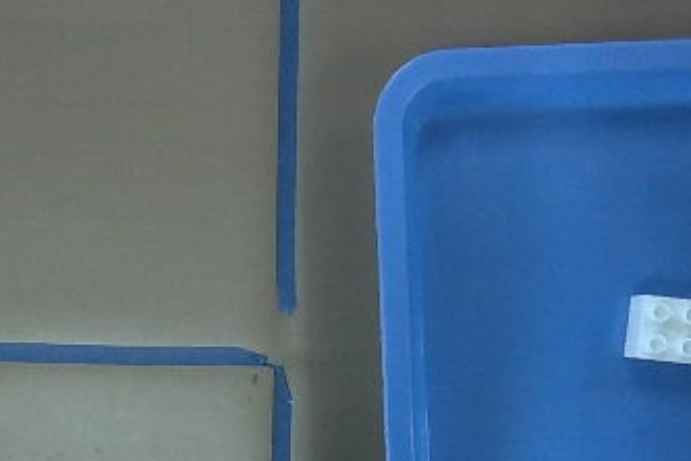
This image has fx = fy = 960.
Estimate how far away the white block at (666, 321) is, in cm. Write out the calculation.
Real span: about 3.1 cm
Edge pixels: (662, 359), (669, 297)
Apparent span = sqrt((669 - 662)^2 + (359 - 297)^2) = 62 px
Depth = focal length * real span / apparent span = 960 * 3.1 / 62 = 48.0 cm
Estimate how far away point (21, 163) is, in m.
0.502
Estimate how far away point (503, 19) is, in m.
0.496
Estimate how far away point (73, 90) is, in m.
0.501
